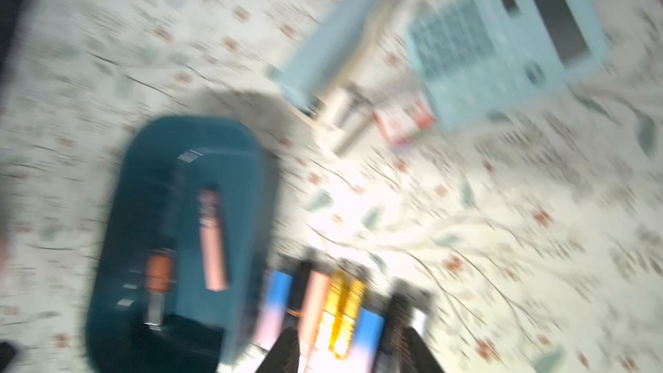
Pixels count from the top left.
is the pink lipstick on the gripper's right side
Yes or no?

No

What lateral offset do the fingertips have to make up to be aligned with the silver cap?

Around 219 millimeters to the left.

What advance is still needed to bring the fingertips level with the teal storage box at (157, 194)?

196 millimeters.

In order to align with the teal storage box, should the arm translate left or right?

Should be left.

